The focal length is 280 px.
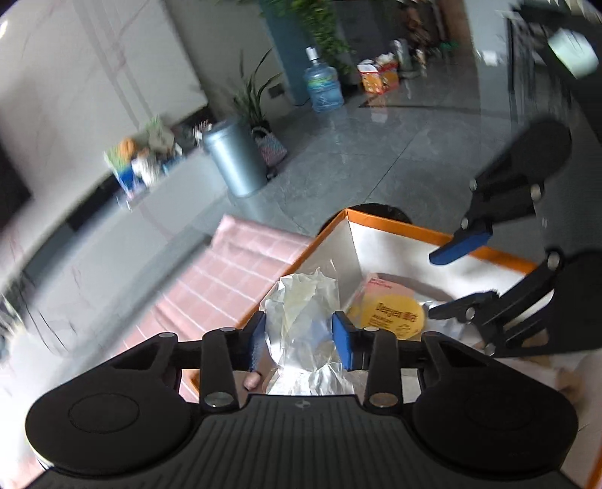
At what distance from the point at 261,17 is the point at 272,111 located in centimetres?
84.1

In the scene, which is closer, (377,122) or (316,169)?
(316,169)

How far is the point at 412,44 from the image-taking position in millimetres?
2932

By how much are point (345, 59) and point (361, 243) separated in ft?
8.166

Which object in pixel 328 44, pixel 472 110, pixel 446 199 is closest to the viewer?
pixel 446 199

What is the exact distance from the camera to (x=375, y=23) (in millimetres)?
2134

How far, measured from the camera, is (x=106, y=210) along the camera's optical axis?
1.332 metres

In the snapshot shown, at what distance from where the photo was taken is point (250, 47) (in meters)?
1.679

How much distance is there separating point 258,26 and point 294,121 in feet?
2.962

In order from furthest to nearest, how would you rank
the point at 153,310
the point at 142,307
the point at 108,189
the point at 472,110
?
the point at 472,110 > the point at 108,189 > the point at 142,307 > the point at 153,310

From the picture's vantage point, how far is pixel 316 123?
2.008 m

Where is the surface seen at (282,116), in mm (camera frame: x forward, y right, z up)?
(2132, -170, 1111)

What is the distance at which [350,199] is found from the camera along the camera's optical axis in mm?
1203

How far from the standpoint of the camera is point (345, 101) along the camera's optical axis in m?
2.234

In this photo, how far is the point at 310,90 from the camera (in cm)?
210.6

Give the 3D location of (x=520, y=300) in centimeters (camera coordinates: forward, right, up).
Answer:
(10.6, 10.7, -2.4)

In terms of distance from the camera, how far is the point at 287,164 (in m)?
1.629

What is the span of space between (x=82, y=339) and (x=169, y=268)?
0.664 m

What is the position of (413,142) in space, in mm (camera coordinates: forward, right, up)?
(1393, 610, 605)

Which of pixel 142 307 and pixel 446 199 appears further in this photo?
pixel 142 307

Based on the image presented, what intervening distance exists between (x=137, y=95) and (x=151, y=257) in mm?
959

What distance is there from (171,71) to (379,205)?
154.9 centimetres
